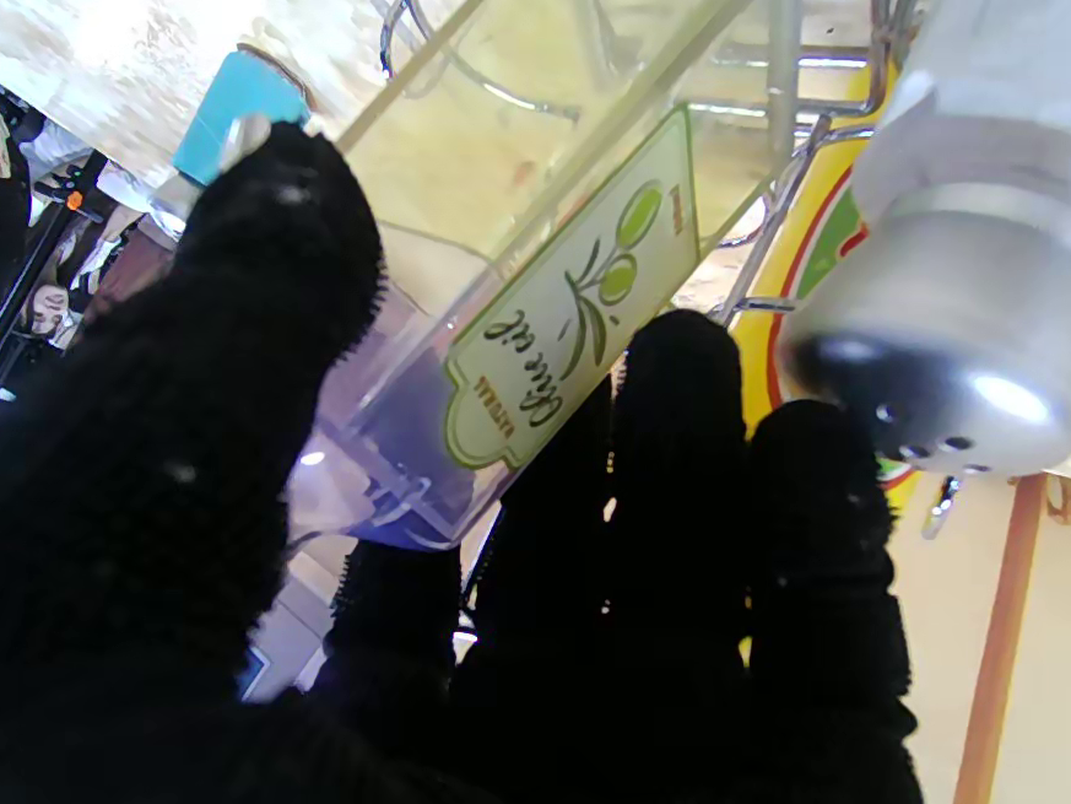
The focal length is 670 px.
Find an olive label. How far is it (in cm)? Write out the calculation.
Position in the image: (558, 308)
Endpoints: (448, 450), (693, 169)
Span in pixels = √((693 − 448)² + (450 − 169)²) = 373 px
True span ≈ 6.1 cm
Distance from the camera = focal length × true span / span in pixels = 670 × 6.1 / 373 = 11.0 cm
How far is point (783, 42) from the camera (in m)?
0.107
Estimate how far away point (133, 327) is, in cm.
6.5
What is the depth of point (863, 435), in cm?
10.0
